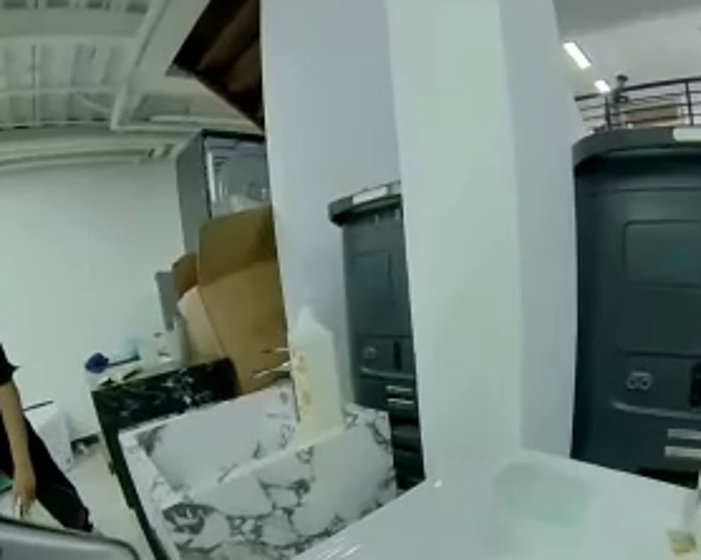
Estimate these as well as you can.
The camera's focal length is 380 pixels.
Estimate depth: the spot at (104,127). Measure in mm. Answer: It's about 3160 mm away.
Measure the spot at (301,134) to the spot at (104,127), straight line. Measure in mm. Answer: It's about 2739 mm.
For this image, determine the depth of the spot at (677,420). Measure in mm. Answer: The depth is 538 mm.
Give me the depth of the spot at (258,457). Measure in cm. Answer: That's 95.0 cm.
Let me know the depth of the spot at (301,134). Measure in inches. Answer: Roughly 55.8 in from the viewpoint.
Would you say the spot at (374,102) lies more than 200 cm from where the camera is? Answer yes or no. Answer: No
